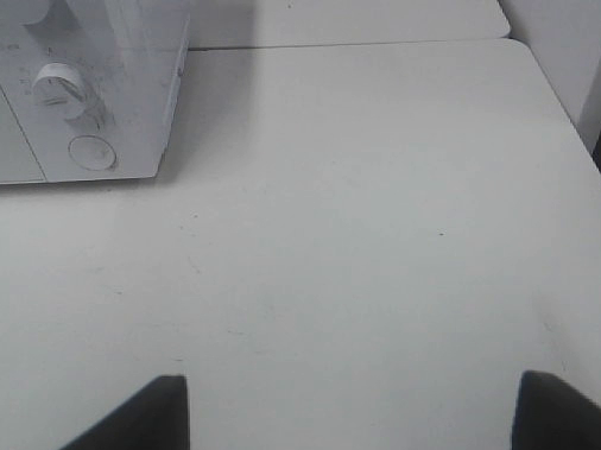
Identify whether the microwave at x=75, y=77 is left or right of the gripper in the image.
left

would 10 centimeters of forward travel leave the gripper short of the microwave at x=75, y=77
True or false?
true

